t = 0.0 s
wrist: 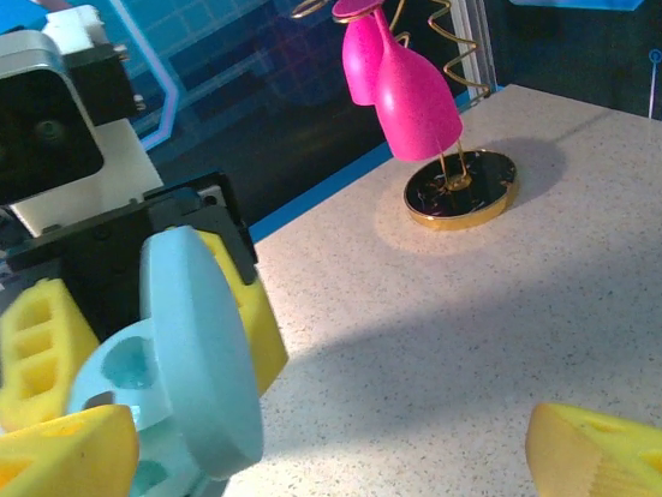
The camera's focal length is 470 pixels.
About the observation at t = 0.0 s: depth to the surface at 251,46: 704 mm
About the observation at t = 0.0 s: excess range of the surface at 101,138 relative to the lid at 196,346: 84 mm
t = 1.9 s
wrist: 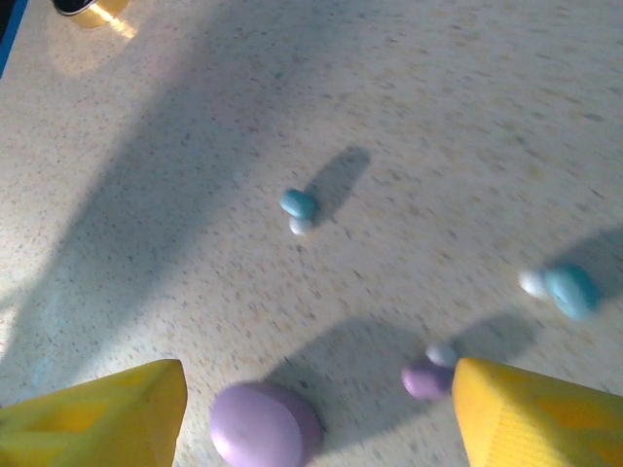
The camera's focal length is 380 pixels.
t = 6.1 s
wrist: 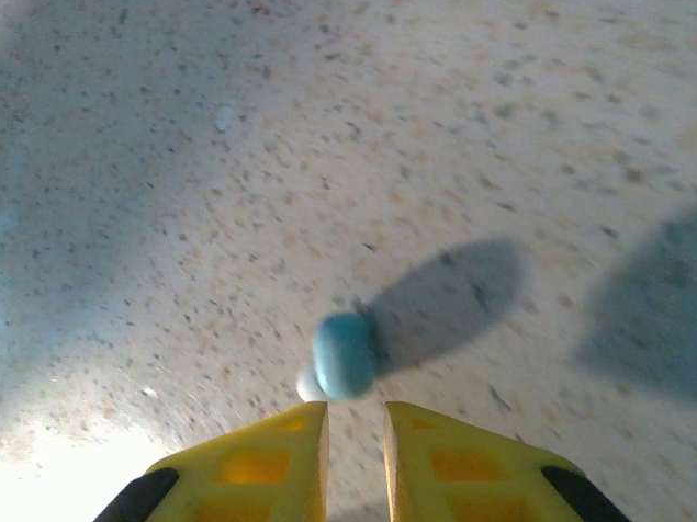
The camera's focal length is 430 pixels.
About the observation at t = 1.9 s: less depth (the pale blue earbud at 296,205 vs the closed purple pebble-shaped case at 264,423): The closed purple pebble-shaped case
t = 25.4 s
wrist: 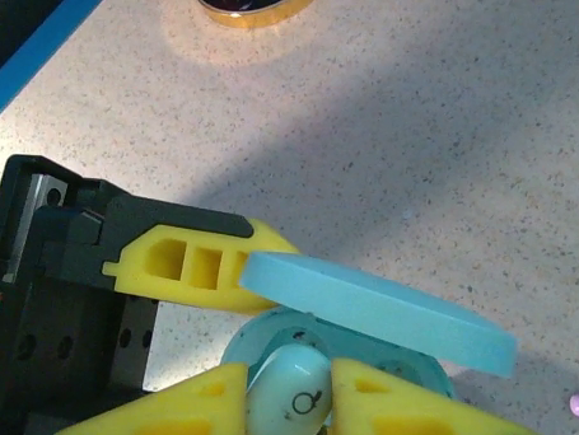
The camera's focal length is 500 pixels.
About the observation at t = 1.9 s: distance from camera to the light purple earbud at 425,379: 163 mm
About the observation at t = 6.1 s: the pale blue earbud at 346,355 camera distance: 103 mm
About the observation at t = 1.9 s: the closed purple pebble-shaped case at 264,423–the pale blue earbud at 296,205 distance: 112 mm
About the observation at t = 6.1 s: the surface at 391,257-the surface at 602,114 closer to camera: The surface at 602,114
